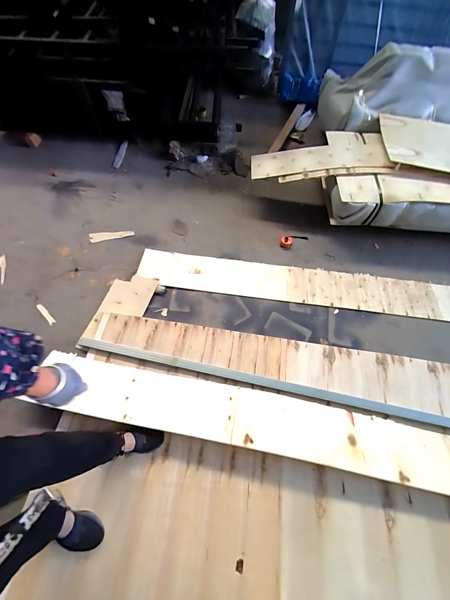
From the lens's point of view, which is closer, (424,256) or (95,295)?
(95,295)

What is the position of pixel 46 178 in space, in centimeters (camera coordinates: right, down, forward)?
(-124.0, -84.5, 178.0)

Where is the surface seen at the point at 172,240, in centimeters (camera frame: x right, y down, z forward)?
(-31.5, -36.0, 154.5)

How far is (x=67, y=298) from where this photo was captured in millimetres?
1335

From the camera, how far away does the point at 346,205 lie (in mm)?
1449

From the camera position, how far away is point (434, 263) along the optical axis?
5.024 feet

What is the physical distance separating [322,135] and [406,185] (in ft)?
3.352

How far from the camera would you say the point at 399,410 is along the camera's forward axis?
109.1 cm

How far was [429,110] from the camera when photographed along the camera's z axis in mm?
1825

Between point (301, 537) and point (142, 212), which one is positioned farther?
point (142, 212)

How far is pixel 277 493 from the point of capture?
3.044 ft

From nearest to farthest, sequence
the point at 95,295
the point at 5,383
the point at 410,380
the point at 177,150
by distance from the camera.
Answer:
the point at 5,383, the point at 410,380, the point at 95,295, the point at 177,150

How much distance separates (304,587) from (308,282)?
1224mm

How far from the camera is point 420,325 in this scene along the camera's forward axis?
4.361 feet

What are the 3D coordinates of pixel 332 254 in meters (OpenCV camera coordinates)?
(0.645, -0.274, 1.545)

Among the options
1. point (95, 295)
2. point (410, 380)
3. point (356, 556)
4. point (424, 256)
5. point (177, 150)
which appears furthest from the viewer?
point (177, 150)

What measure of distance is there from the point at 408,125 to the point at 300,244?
1155 mm

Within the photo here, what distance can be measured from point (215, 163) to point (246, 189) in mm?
345

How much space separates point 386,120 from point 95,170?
2066 millimetres

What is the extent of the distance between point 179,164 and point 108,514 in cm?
206.2

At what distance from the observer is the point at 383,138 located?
1681 mm

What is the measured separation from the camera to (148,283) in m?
1.368

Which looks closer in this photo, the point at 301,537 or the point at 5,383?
the point at 5,383
